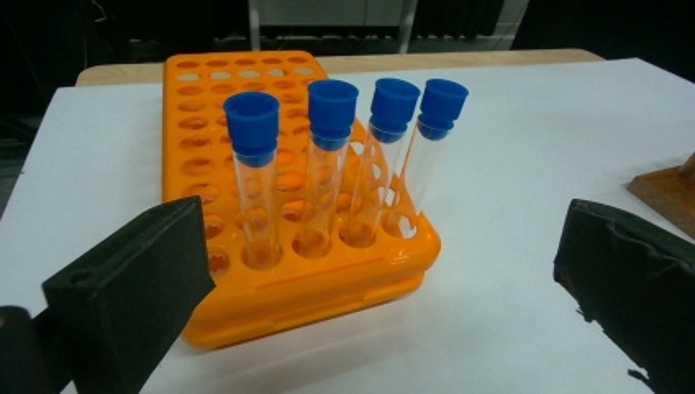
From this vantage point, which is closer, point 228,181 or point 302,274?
point 302,274

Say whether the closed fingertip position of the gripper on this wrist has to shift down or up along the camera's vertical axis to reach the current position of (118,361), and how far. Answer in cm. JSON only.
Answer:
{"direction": "down", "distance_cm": 1.9}

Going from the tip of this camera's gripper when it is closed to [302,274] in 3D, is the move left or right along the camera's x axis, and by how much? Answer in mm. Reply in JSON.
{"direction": "left", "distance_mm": 29}

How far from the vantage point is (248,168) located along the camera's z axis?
117mm

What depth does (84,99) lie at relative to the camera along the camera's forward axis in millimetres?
317

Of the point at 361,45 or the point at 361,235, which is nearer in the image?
the point at 361,235

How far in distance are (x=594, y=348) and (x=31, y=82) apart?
1.48 m

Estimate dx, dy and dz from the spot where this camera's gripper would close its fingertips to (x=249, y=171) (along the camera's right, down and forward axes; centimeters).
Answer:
(-4.2, -1.6, 0.4)

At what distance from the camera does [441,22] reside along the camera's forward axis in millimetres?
2312

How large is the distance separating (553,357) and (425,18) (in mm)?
2442

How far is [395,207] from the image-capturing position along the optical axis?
0.17 m

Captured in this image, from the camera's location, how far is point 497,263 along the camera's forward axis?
0.755 feet

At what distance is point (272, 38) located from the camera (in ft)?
6.68

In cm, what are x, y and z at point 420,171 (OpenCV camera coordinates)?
(3.2, -1.2, 15.8)

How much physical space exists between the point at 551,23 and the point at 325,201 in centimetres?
150.4

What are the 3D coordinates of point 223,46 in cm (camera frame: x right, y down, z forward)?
(-67.1, -81.7, 191.9)

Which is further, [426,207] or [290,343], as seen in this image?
[426,207]

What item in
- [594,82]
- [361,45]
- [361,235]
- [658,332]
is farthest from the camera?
[361,45]

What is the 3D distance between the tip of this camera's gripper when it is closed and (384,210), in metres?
0.07

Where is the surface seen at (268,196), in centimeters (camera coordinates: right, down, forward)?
(-2.9, -0.1, 12.8)

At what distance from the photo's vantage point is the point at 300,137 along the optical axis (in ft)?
0.75

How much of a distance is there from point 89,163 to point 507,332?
29.9 centimetres

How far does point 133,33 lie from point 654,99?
2.02 metres

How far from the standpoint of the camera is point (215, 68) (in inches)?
11.28

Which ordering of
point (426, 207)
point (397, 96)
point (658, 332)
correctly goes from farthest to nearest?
point (426, 207)
point (397, 96)
point (658, 332)

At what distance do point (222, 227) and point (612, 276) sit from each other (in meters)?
0.15

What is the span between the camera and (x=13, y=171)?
108.7cm
